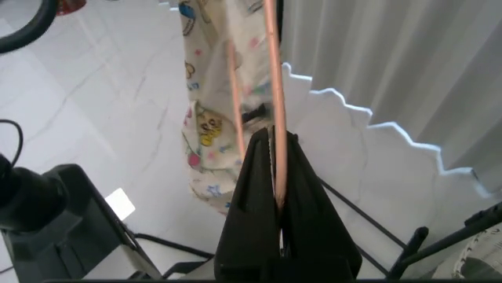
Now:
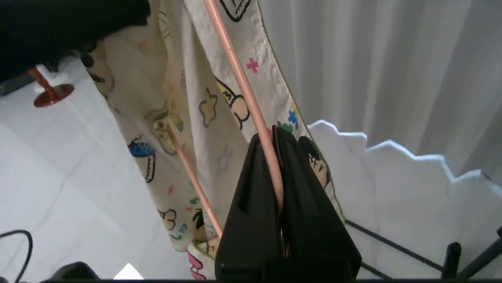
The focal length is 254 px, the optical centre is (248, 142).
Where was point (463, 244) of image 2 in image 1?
[431, 229]
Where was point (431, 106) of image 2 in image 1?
[444, 96]
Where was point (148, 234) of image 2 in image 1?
[142, 162]
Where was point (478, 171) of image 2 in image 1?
[469, 169]
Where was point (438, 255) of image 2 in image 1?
[405, 234]
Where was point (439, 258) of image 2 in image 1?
[405, 237]
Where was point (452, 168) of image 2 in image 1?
[444, 161]
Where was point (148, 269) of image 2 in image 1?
[139, 194]
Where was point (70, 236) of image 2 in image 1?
[68, 149]
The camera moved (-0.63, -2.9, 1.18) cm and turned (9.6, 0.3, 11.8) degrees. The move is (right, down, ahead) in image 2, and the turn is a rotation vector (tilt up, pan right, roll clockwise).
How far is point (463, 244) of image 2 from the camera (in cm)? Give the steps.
Same point in image 1: (431, 229)
Lens distortion: too large to triangulate
Estimated depth ≈ 102.9 cm
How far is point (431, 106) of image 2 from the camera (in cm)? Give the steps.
Same point in image 1: (444, 96)
Lens distortion: small
With the camera's turn undone = (444, 96) rotated by (-9.6, -0.3, -11.8) degrees = (428, 101)
Disparity in y = 101 - 106 = -5 px, too small to triangulate
Estimated depth ≈ 112.4 cm
